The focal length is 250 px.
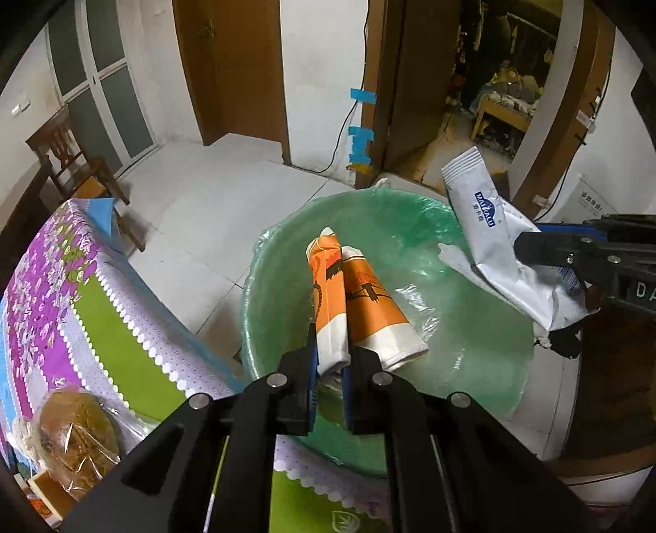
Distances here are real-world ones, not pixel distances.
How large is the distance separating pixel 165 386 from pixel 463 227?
21.8 centimetres

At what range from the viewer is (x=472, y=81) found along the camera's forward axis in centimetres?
202.1

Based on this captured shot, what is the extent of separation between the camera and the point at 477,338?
0.740 ft

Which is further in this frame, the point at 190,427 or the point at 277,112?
the point at 277,112

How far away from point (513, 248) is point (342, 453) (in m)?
0.155

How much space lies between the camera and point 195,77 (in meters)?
1.191

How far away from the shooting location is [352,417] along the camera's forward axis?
0.216 feet

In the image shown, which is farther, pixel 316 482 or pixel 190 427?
pixel 316 482

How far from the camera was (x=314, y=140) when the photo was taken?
121.0 cm

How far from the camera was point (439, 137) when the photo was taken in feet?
5.771

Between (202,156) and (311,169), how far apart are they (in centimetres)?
92.2

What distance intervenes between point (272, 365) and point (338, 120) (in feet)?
3.907

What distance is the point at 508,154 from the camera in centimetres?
172.1

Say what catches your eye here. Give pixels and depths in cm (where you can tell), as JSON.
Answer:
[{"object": "wrapper", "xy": [488, 230], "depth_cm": 12.3}, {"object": "plastic bag", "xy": [287, 254], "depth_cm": 22.4}, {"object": "wrapped brown bun", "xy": [74, 435]}]

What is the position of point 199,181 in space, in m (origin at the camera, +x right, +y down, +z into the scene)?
(-0.854, -0.588, 1.417)

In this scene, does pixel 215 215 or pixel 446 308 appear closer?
pixel 446 308

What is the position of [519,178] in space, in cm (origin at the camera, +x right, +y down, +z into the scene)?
(110.5, -53.6, 108.3)

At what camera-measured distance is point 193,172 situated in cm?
147.9
